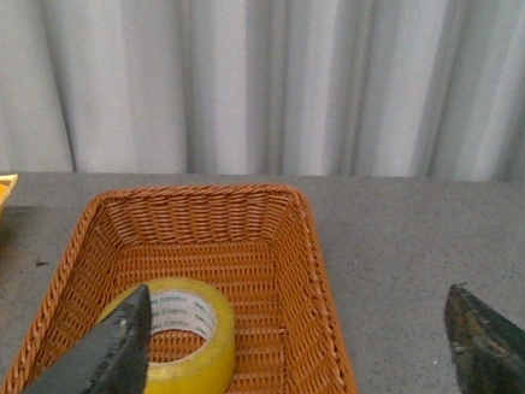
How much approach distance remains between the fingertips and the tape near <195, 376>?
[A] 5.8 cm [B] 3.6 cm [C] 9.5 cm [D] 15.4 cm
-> [D] 15.4 cm
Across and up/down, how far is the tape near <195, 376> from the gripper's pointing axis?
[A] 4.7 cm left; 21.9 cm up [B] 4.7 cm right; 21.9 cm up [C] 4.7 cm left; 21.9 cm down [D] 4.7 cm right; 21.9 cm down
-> [C] 4.7 cm left; 21.9 cm down
